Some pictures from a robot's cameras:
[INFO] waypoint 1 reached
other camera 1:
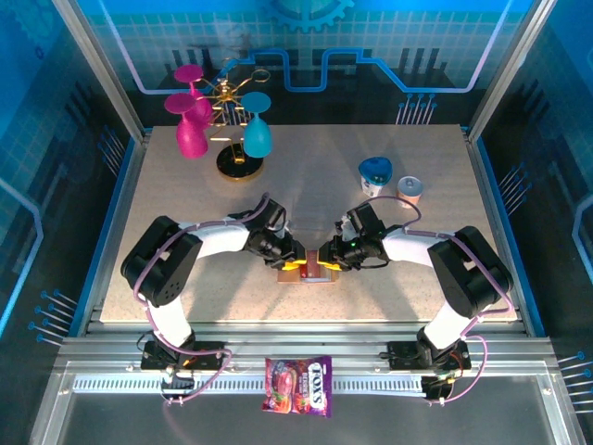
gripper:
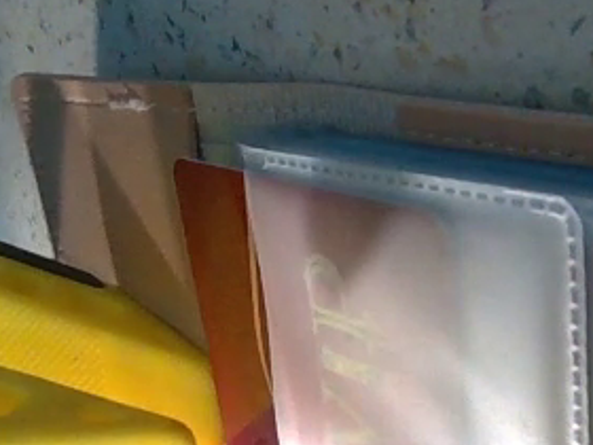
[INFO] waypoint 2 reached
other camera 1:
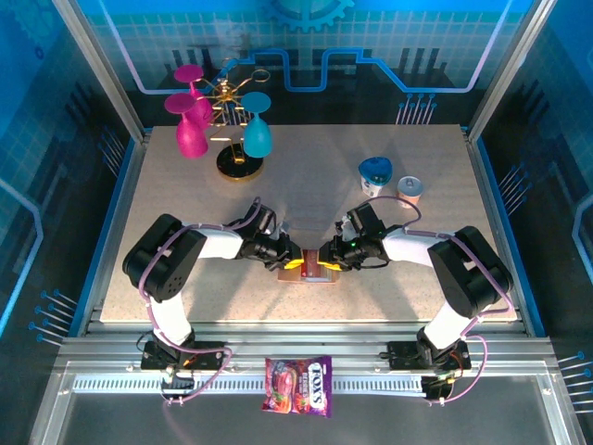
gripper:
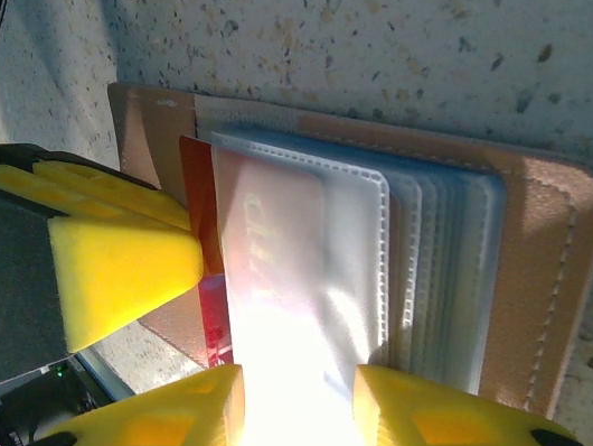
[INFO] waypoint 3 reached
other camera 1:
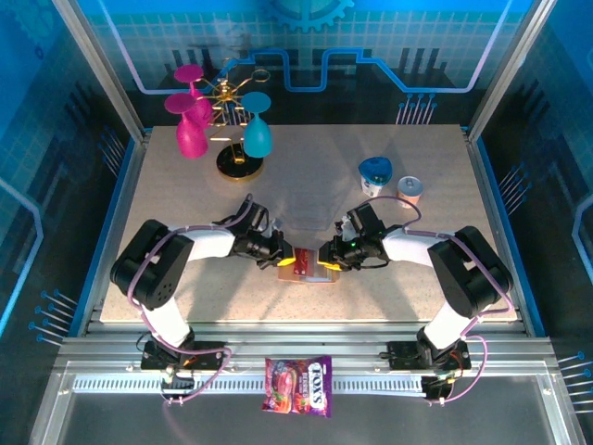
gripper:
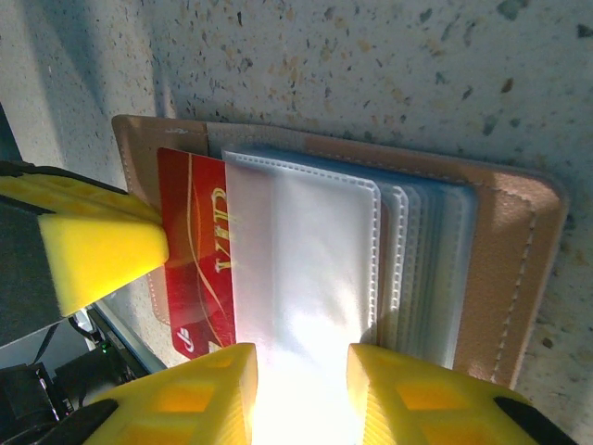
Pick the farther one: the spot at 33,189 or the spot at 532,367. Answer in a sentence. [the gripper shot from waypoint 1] Of the spot at 33,189 and the spot at 532,367, the one with the larger depth is the spot at 33,189.
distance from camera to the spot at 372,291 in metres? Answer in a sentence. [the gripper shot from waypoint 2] From where the picture was taken, the spot at 372,291 is about 0.082 m away.
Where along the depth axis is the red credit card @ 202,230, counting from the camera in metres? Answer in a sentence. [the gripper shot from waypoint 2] From the look of it, the red credit card @ 202,230 is 0.124 m from the camera.
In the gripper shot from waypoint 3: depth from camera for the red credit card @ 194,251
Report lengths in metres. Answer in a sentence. The distance between the lens and the red credit card @ 194,251 is 0.129 m.
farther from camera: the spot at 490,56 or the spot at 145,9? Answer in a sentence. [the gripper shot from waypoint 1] Comparing the spot at 490,56 with the spot at 145,9, the object at greater depth is the spot at 145,9.
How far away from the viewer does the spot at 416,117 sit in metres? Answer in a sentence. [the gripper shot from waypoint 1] The spot at 416,117 has a depth from the camera of 0.100 m.
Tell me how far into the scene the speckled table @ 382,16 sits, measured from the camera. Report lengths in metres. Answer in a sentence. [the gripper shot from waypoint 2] The speckled table @ 382,16 appears at a camera distance of 0.077 m.
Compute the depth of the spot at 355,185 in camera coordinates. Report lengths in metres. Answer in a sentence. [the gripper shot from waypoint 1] The estimated depth of the spot at 355,185 from the camera is 0.094 m.
